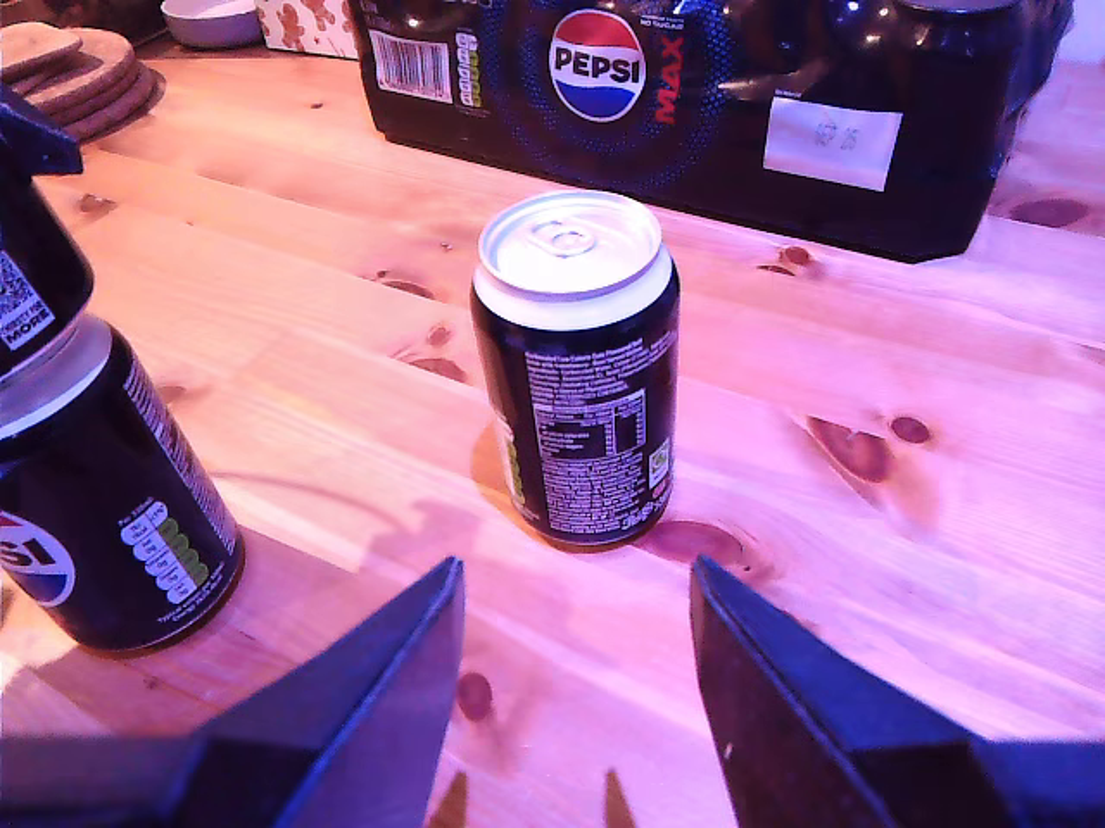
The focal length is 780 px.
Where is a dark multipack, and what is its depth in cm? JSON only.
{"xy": [724, 102], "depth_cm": 39.5}
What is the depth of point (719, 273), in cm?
40.4
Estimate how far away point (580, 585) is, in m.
0.277
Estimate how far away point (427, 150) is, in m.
0.528
